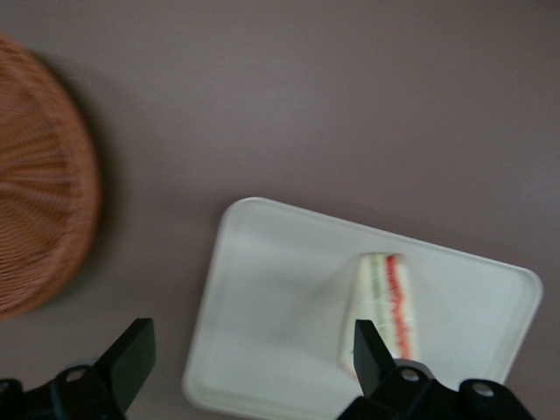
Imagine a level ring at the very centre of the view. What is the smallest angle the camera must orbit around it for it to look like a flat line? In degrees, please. 80
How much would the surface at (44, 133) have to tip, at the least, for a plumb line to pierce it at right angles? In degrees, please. 6
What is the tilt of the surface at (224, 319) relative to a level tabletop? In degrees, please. 1
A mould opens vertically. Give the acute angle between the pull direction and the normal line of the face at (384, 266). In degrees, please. 10
